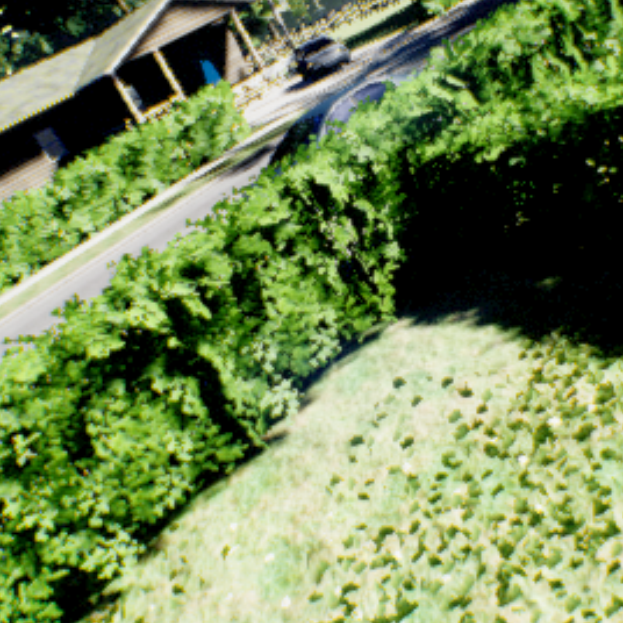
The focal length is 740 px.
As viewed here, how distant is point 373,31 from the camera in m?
41.6

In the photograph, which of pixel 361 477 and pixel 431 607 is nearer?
pixel 431 607

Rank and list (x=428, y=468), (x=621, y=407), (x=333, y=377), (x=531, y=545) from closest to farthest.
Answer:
(x=531, y=545) → (x=621, y=407) → (x=428, y=468) → (x=333, y=377)

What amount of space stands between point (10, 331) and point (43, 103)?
73.3 ft

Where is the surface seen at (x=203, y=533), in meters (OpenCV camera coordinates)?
(-0.89, 1.87, 6.81)

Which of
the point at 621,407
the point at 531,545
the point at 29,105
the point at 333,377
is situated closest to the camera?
the point at 531,545

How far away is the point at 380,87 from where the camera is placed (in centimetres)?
1357

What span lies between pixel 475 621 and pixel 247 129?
79.6ft

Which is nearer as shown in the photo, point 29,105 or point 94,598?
point 94,598

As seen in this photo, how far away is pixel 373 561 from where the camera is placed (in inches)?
208

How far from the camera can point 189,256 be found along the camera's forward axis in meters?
7.03

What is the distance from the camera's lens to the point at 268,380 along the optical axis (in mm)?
7699

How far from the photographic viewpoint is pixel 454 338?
740 cm

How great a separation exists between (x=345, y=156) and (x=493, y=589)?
4.66m

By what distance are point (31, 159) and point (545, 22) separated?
32.6 m

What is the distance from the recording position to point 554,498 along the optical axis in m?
4.98

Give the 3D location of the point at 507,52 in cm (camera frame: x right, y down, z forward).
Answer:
(263, -346, 936)

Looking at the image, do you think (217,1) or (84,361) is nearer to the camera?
(84,361)

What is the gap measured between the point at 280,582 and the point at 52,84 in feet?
124

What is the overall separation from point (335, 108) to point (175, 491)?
8.38 meters

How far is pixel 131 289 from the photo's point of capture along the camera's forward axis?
7.03 m

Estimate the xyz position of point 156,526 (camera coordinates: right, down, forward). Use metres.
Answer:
(-1.38, 1.93, 7.31)

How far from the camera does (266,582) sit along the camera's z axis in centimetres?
583
